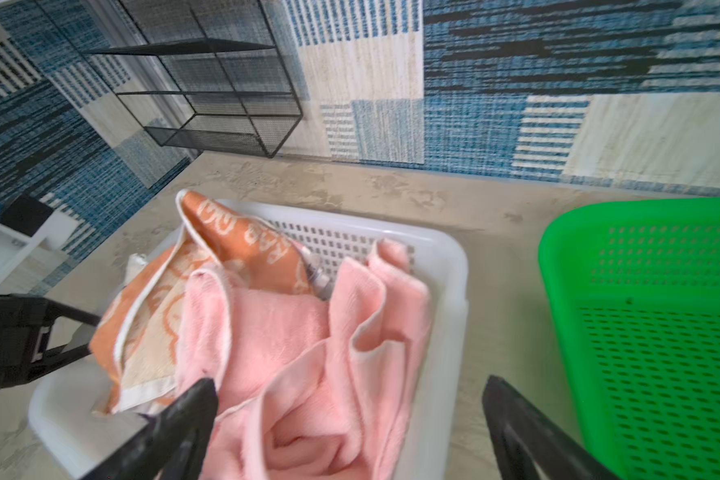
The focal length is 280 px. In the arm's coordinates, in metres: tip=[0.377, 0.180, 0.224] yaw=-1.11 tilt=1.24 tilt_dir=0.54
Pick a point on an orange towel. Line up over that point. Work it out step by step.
Orange towel: pixel (226, 239)
Spot straight below the gripper: (391, 460)
Error right in the picture ≈ -0.141 m
Error up in the picture ≈ 0.164 m
Picture right, in the arm's axes = (cos(yaw), sin(yaw)) = (cos(-1.11), sin(-1.11)) = (0.445, -0.896)
Picture up, in the arm's axes = (-sin(yaw), cos(yaw)) = (0.896, 0.445)
Move = error right * picture right + error up * picture up = -0.141 * (0.445, -0.896) + 0.164 * (0.896, 0.445) = (0.084, 0.199) m
Goal = tip + move = (0.377, 0.180) + (0.084, 0.199) = (0.461, 0.379) m
Length of the move = sqrt(0.084^2 + 0.199^2) = 0.216 m
Lined up before the move (within 0.02 m)? 0.216 >= 0.02, so no
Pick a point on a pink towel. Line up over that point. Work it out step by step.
Pink towel: pixel (312, 373)
Spot straight below the gripper: (391, 460)
Error right in the picture ≈ -0.052 m
Error up in the picture ≈ 0.049 m
Picture right, in the arm's axes = (cos(yaw), sin(yaw)) = (cos(-1.11), sin(-1.11)) = (0.445, -0.896)
Picture up, in the arm's axes = (-sin(yaw), cos(yaw)) = (0.896, 0.445)
Move = error right * picture right + error up * picture up = -0.052 * (0.445, -0.896) + 0.049 * (0.896, 0.445) = (0.021, 0.068) m
Goal = tip + move = (0.377, 0.180) + (0.021, 0.068) = (0.398, 0.248) m
Length of the move = sqrt(0.021^2 + 0.068^2) = 0.071 m
Lined up before the move (within 0.02 m)? 0.071 >= 0.02, so no
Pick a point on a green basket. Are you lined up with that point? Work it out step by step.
Green basket: pixel (643, 265)
Spot straight below the gripper: (391, 460)
Error right in the picture ≈ 0.250 m
Error up in the picture ≈ 0.132 m
Picture right, in the arm's axes = (cos(yaw), sin(yaw)) = (cos(-1.11), sin(-1.11)) = (0.445, -0.896)
Picture up, in the arm's axes = (-sin(yaw), cos(yaw)) = (0.896, 0.445)
Move = error right * picture right + error up * picture up = 0.250 * (0.445, -0.896) + 0.132 * (0.896, 0.445) = (0.230, -0.165) m
Goal = tip + move = (0.377, 0.180) + (0.230, -0.165) = (0.607, 0.015) m
Length of the move = sqrt(0.230^2 + (-0.165)^2) = 0.283 m
Lined up (within 0.02 m)? 0.283 >= 0.02, so no
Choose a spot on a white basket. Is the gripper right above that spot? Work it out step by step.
White basket: pixel (79, 437)
Spot straight below the gripper: (391, 460)
Error right in the picture ≈ -0.246 m
Error up in the picture ≈ 0.018 m
Picture right, in the arm's axes = (cos(yaw), sin(yaw)) = (cos(-1.11), sin(-1.11)) = (0.445, -0.896)
Picture up, in the arm's axes = (-sin(yaw), cos(yaw)) = (0.896, 0.445)
Move = error right * picture right + error up * picture up = -0.246 * (0.445, -0.896) + 0.018 * (0.896, 0.445) = (-0.093, 0.228) m
Goal = tip + move = (0.377, 0.180) + (-0.093, 0.228) = (0.284, 0.408) m
Length of the move = sqrt((-0.093)^2 + 0.228^2) = 0.246 m
Lined up (within 0.02 m)? 0.246 >= 0.02, so no
